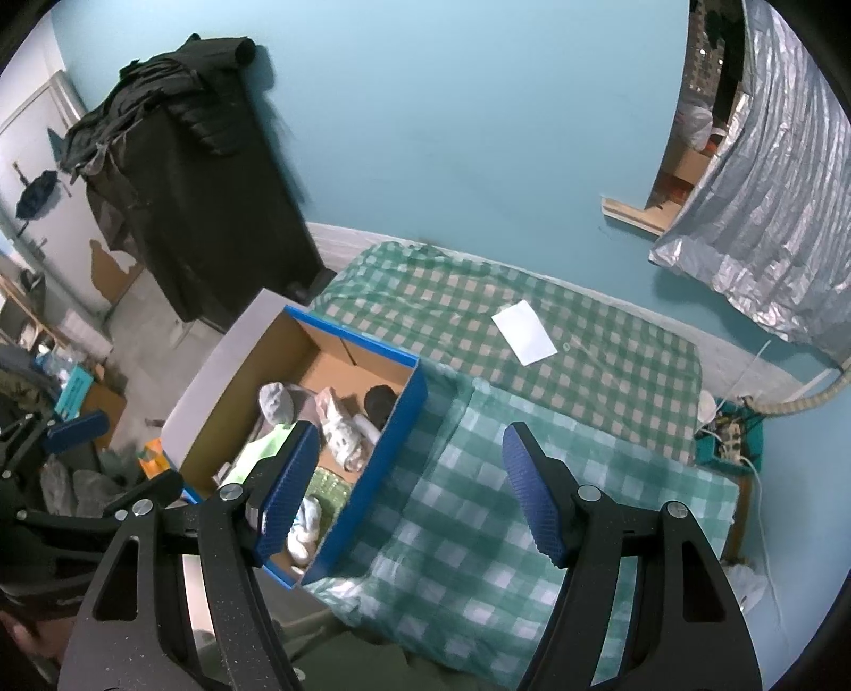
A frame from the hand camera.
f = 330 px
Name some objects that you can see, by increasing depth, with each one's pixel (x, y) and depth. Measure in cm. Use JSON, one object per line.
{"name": "light green cloth", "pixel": [444, 563], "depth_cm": 35.1}
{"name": "blue cardboard box", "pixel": [210, 425], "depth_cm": 38.0}
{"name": "light green cloth", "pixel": [268, 445], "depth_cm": 39.7}
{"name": "rolled grey sock", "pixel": [276, 403], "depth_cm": 41.8}
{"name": "black rolled sock", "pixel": [380, 401], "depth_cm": 42.5}
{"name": "white paper sheet", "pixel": [522, 328], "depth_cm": 88.4}

